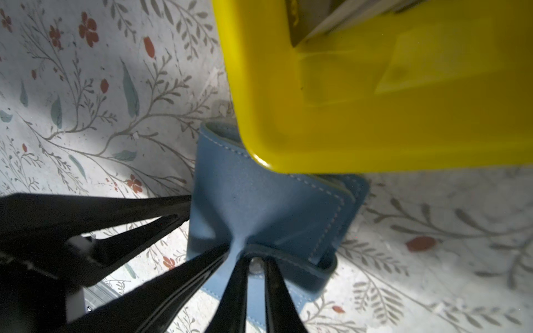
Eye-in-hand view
In the wrist camera image, the vertical offset of the yellow tray at pixel column 408, row 91 from the gripper's pointing line is 8 cm up.
Taken left-right from the claw, the yellow tray at pixel column 408, row 91 is located 5 cm to the right.
